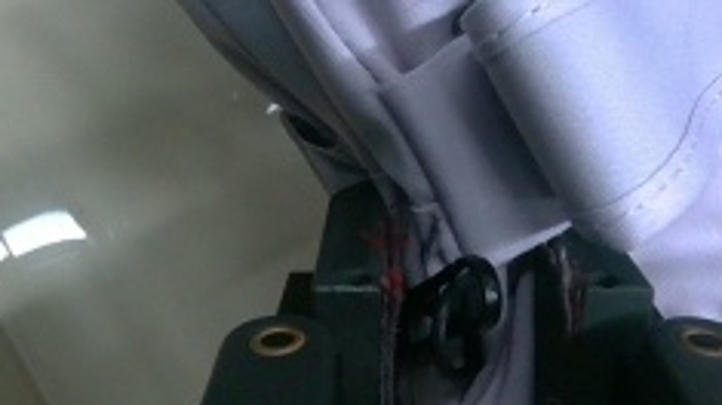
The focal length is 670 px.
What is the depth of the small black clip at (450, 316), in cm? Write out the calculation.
True span: about 1.5 cm
Endpoints: (437, 366), (465, 259)
Span in the image = sqrt((465 - 437)^2 + (366 - 259)^2) = 111 px
Distance = focal length * true span / span in the image = 670 * 1.5 / 111 = 9.1 cm
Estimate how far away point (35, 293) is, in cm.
17.8
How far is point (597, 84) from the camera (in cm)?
7.6
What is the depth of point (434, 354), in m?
0.090
